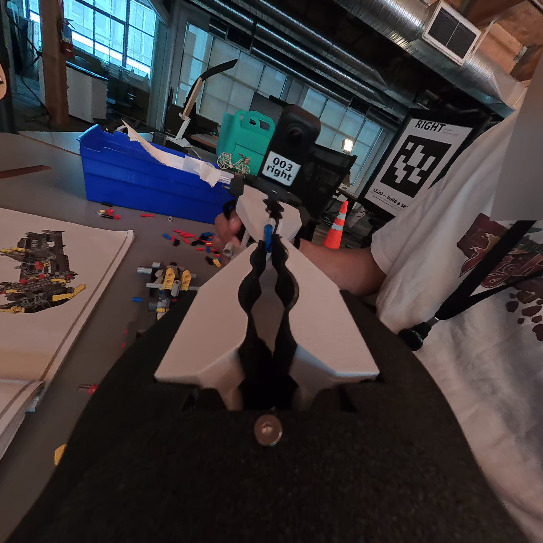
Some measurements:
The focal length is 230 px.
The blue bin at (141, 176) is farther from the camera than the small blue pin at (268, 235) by 274 mm.
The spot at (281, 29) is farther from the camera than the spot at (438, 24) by 1688 mm.
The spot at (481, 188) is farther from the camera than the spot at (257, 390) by 104 mm.
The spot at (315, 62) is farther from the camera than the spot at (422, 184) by 4220 mm.
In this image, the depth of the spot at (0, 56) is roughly 486 mm.
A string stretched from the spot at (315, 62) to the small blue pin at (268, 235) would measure 6562 mm.
